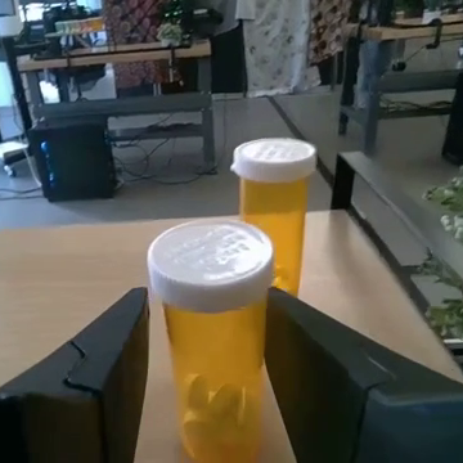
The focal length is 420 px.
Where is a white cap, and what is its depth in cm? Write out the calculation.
Location: (210, 255)
Edges: (149, 269), (271, 262)
Span in pixels = sqrt((271 - 149)**2 + (269 - 262)**2) = 122 px
Real span ~ 2.6 cm
Depth = focal length * real span / span in pixels = 420 * 2.6 / 122 = 9.0 cm
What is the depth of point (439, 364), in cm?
13.2
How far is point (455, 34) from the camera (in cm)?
263.8
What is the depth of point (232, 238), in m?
0.10
